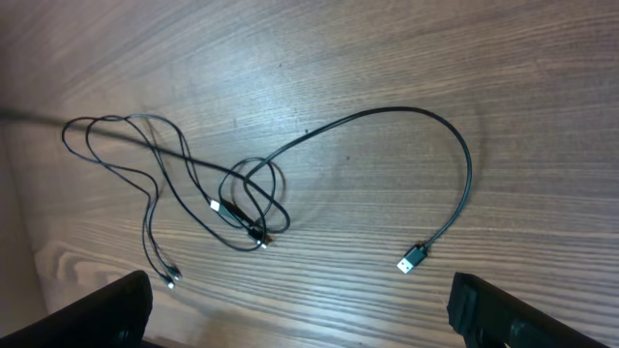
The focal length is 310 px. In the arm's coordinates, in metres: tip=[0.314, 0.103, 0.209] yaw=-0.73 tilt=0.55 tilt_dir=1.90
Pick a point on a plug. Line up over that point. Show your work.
Plug: at (416, 255)
Where the gripper would land: (420, 176)
Offset right in the image ≈ 0.002 m
Offset up in the image ≈ -0.076 m
Image right, in the arm's axes = (cos(yaw), sin(yaw)) = (cos(-0.73), sin(-0.73)) = (0.745, -0.667)
Image up, in the arm's axes = (-sin(yaw), cos(yaw)) = (0.667, 0.745)
Move = offset right · image right + offset up · image up = 0.002 · (0.745, -0.667) + (-0.076) · (0.667, 0.745) = (-0.049, -0.058) m
Goal = tip + move = (0.314, 0.103) + (-0.049, -0.058) = (0.265, 0.045) m
Length of the move = √((-0.049)² + (-0.058)²) = 0.076 m
Lined up already (within 0.02 m)? 0.076 ≥ 0.02, so no
